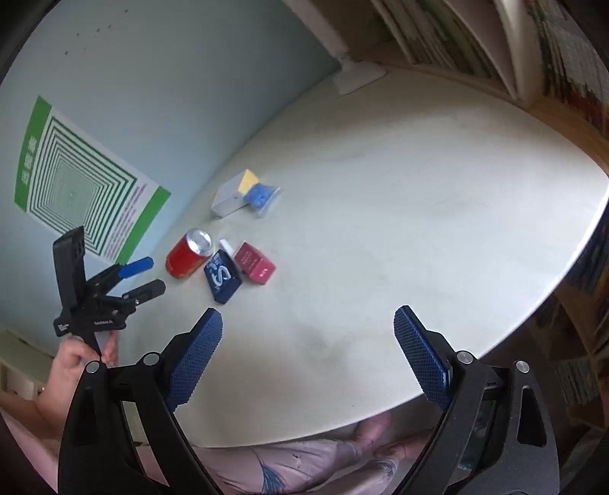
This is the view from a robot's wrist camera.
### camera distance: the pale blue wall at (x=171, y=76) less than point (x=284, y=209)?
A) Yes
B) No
B

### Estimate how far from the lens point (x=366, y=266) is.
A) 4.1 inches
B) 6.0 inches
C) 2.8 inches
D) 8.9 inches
D

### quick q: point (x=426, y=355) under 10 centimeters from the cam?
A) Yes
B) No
A

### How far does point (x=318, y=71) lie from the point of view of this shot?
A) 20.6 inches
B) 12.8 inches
A

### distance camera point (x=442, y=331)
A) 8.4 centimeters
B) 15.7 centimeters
B

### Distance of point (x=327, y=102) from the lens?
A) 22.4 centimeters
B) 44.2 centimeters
B

